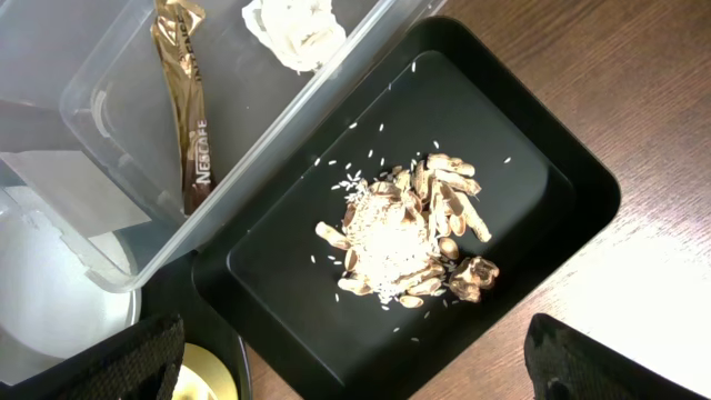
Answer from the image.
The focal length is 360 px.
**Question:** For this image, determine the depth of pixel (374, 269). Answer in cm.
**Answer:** 29.2

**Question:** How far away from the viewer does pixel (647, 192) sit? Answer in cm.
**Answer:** 27.3

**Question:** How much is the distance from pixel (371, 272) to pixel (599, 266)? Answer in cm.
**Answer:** 18.0

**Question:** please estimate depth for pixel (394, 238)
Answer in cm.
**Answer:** 28.5

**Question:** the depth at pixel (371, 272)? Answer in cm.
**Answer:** 29.3

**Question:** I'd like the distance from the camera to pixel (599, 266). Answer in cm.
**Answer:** 28.2

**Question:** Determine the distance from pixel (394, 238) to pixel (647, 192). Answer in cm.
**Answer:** 19.6

